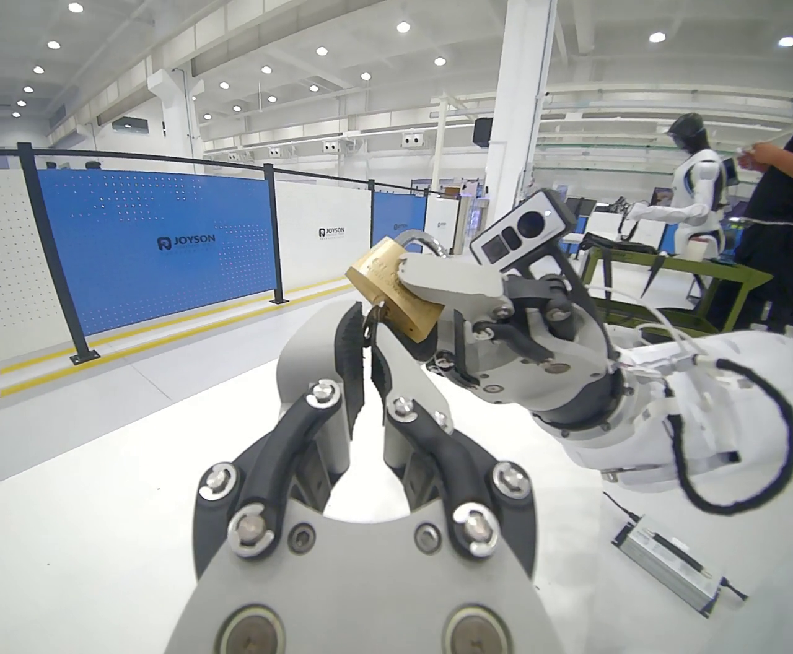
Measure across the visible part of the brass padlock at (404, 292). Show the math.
Real span ≈ 4.3 cm
Endpoints: (365, 253), (434, 323)
Span in the image = √((434 - 365)² + (323 - 253)²) = 98 px
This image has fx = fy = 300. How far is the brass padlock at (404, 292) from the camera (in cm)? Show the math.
Depth = focal length · real span / span in the image = 300 · 4.3 / 98 = 13.2 cm
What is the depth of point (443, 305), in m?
0.138
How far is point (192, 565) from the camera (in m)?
0.271
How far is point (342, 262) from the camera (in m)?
3.511
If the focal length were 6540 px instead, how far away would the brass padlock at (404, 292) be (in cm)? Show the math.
Depth = focal length · real span / span in the image = 6540 · 4.3 / 98 = 287.0 cm
